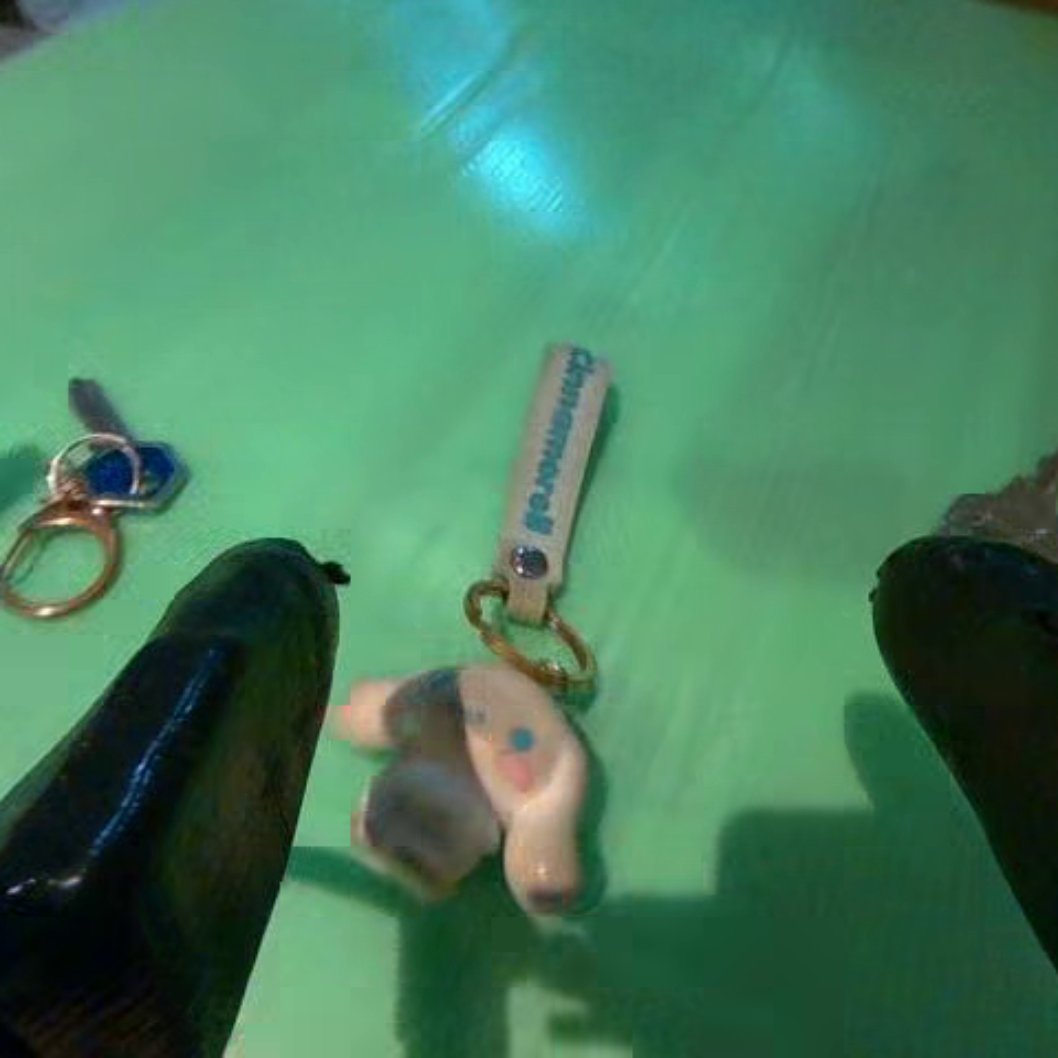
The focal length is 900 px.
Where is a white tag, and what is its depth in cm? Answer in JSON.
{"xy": [545, 494], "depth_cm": 18.7}
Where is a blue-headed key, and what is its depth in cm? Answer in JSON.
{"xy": [109, 474], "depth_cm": 18.8}
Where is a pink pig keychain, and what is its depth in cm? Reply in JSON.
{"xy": [486, 776], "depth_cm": 14.1}
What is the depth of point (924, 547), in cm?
9.7
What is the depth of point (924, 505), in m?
0.196
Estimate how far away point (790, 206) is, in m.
0.270
